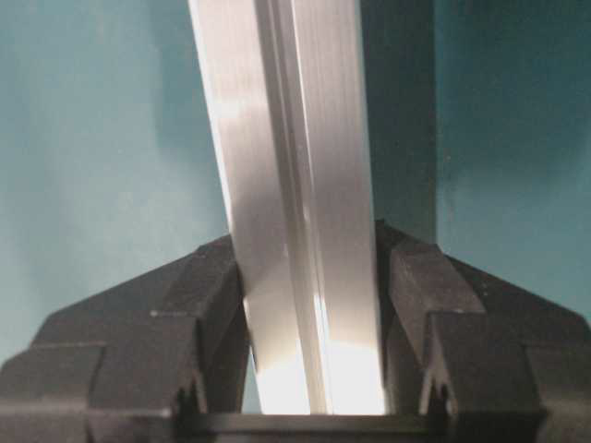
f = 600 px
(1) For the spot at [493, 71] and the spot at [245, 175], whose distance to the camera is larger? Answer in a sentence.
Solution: Between the spot at [493, 71] and the spot at [245, 175], the more distant from the lens is the spot at [493, 71].
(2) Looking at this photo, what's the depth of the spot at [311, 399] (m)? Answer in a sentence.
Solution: The depth at the spot at [311, 399] is 0.141m.
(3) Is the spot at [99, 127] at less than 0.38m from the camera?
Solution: Yep
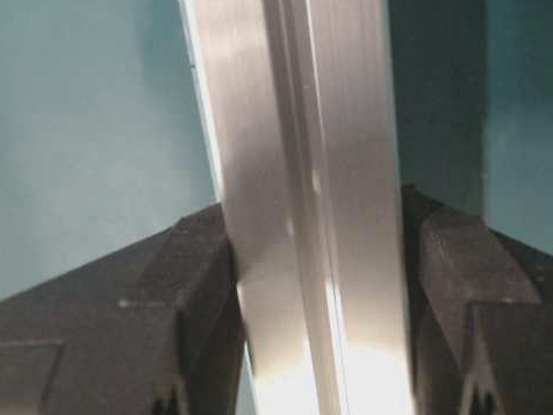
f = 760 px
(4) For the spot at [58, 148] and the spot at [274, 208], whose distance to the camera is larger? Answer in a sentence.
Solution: Between the spot at [58, 148] and the spot at [274, 208], the more distant from the lens is the spot at [58, 148].
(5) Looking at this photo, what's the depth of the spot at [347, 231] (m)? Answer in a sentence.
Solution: The depth at the spot at [347, 231] is 0.129m.
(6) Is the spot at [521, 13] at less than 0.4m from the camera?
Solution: Yep
